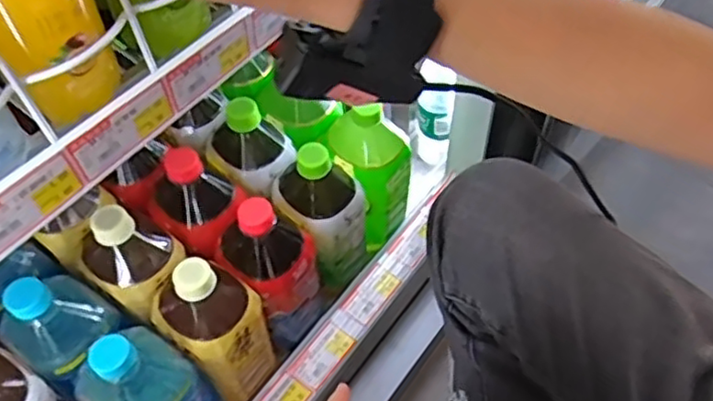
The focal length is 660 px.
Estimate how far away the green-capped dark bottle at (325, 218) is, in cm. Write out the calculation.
Edge pixels: (298, 150), (367, 262)
Real size ≈ 13.9 cm
Apparent size = √((367 − 298)² + (262 − 150)²) = 132 px
Distance from the camera = focal length × real size ÷ apparent size = 660 × 13.9 ÷ 132 = 69.5 cm
